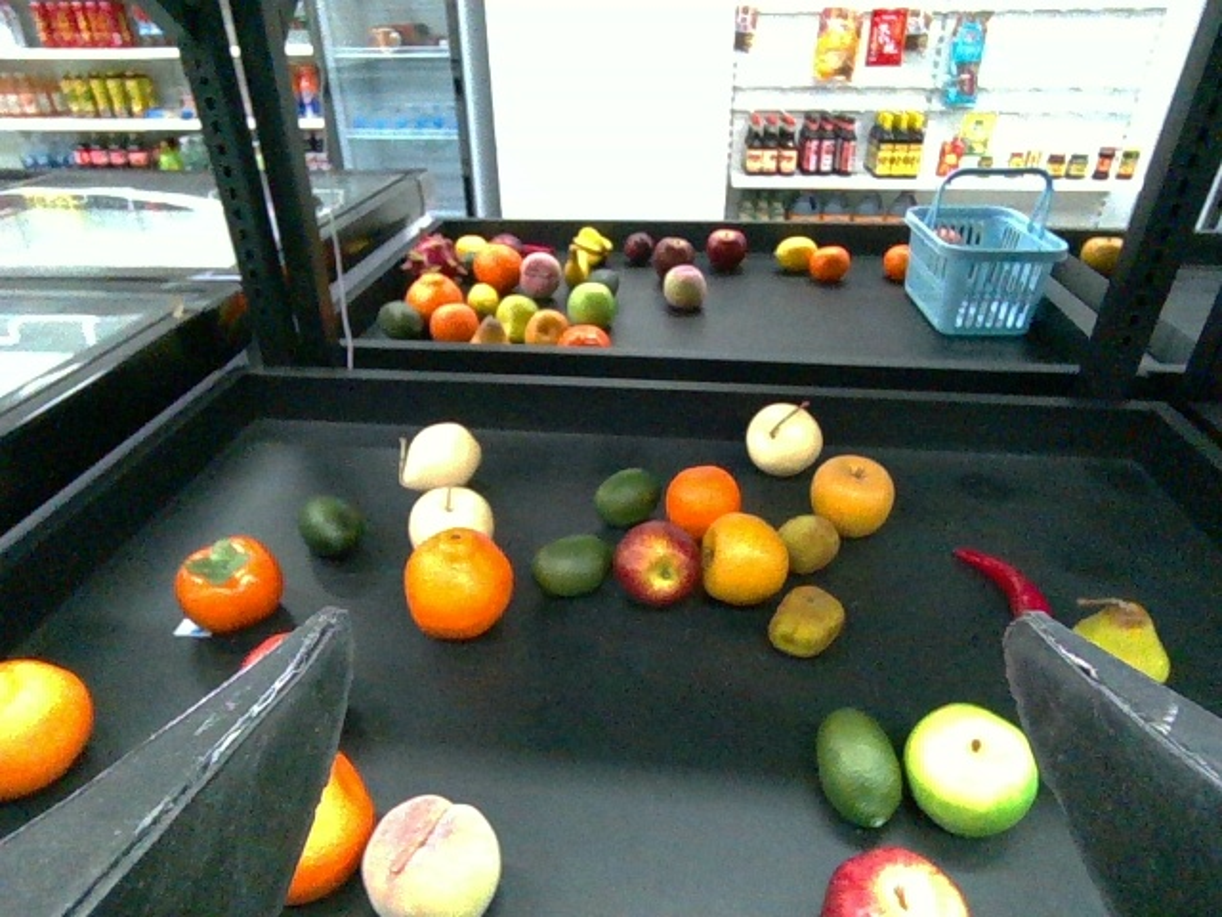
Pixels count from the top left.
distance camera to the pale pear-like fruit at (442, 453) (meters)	0.864
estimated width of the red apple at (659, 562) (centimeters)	7.9
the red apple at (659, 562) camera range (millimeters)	704
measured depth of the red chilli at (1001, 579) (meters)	0.728
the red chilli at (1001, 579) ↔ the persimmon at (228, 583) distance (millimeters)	714
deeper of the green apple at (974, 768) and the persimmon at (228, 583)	persimmon
